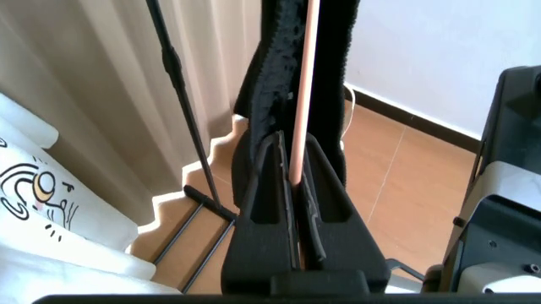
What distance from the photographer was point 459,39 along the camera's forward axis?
106.2 cm

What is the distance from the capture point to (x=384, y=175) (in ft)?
4.291

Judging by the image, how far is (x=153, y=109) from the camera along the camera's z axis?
3.136 feet

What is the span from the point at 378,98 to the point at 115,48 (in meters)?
1.242

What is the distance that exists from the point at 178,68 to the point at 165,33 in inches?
3.08

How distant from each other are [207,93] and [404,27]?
2.840 ft

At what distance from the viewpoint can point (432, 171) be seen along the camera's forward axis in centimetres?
131.1

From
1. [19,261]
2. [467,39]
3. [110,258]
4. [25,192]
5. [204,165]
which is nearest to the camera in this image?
[19,261]

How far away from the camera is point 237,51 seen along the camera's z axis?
45.71 inches

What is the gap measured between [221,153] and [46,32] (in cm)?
90.0

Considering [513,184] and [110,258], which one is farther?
[110,258]

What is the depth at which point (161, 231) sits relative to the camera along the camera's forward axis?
114.7 centimetres

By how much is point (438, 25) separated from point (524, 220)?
1.042 m

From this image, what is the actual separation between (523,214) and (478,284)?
9.6 cm

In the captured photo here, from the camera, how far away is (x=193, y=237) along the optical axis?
3.719ft

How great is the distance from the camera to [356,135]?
1.437 m

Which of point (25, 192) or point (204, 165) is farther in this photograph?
point (204, 165)

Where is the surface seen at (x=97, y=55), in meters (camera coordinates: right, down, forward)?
(-0.389, -0.216, 0.618)

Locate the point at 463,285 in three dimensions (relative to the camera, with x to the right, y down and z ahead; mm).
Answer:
(188, 131, 265)

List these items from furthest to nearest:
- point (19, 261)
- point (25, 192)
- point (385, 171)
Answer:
point (385, 171)
point (25, 192)
point (19, 261)

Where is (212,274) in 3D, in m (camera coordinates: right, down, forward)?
(-0.218, 0.472, 1.050)

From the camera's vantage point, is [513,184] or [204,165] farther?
[204,165]

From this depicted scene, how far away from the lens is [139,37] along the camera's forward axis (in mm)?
751
